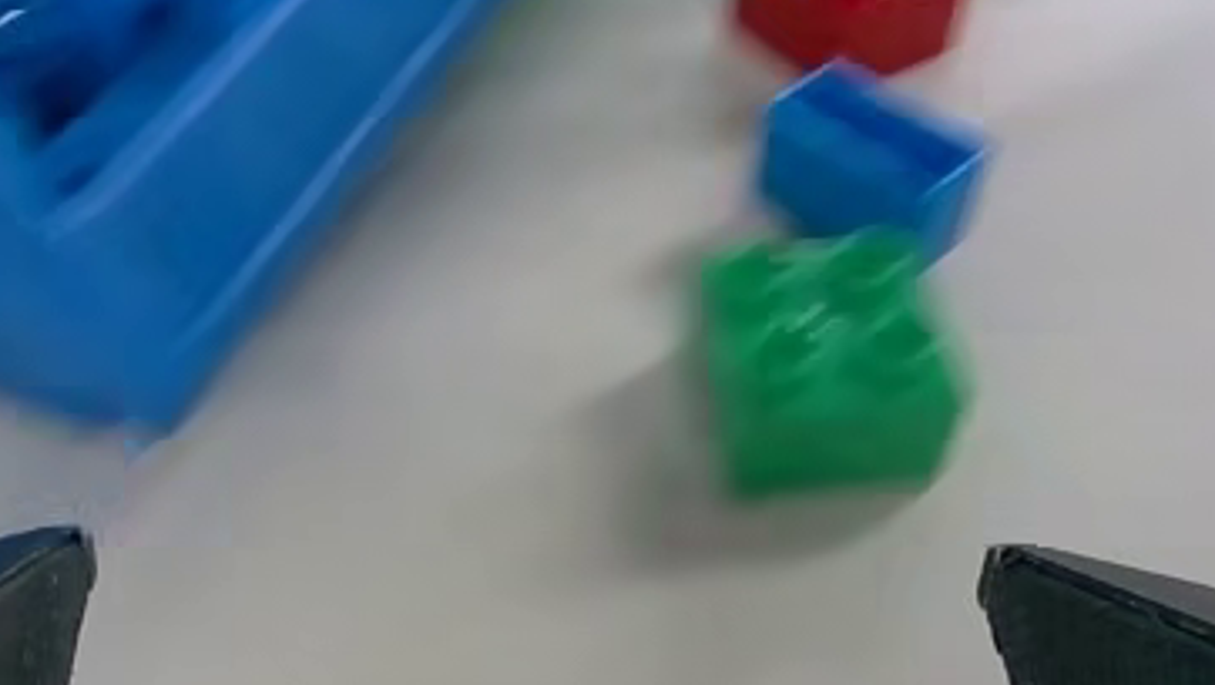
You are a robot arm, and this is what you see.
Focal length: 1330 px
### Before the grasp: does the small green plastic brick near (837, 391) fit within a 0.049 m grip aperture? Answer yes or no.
yes

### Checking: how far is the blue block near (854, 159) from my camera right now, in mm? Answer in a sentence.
Measured from the camera, the blue block near (854, 159) is 209 mm away.

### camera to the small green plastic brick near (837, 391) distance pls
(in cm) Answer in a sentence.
In this image, the depth of the small green plastic brick near (837, 391) is roughly 18.2 cm.

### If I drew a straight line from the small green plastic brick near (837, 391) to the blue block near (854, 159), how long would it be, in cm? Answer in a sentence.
The small green plastic brick near (837, 391) and the blue block near (854, 159) sit about 4.9 cm from each other.

